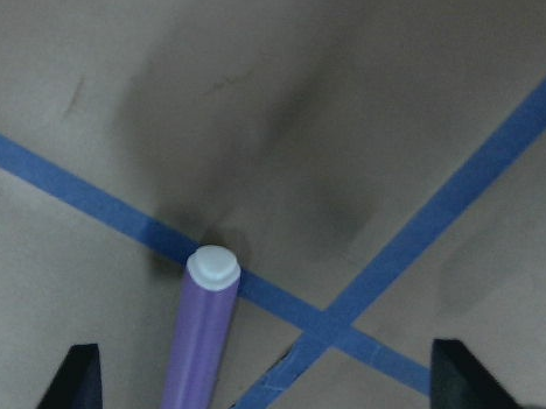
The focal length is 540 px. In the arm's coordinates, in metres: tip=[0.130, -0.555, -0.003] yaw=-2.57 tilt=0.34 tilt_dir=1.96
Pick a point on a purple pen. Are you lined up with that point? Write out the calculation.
Purple pen: at (212, 270)
Spot straight below the gripper: (261, 318)
Offset right in the image ≈ -0.014 m
Offset up in the image ≈ 0.027 m
Image right, in the arm's axes = (cos(yaw), sin(yaw)) = (cos(-2.57), sin(-2.57)) = (-0.841, -0.541)
Image up, in the arm's axes = (-sin(yaw), cos(yaw)) = (0.541, -0.841)
Move = offset right × image right + offset up × image up = -0.014 × (-0.841, -0.541) + 0.027 × (0.541, -0.841) = (0.026, -0.015) m
Target = tip + move = (0.130, -0.555) + (0.026, -0.015) = (0.156, -0.570) m
Length of the move = √(0.026² + (-0.015)²) = 0.030 m
Lined up (within 0.02 m)? 0.030 ≥ 0.02, so no
